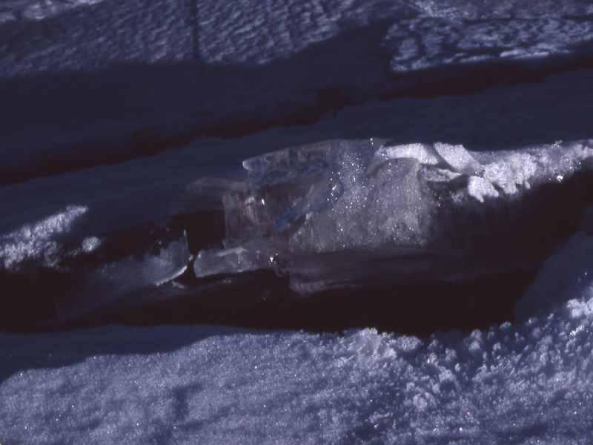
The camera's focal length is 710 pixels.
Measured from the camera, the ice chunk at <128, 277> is 42.1 inches away.
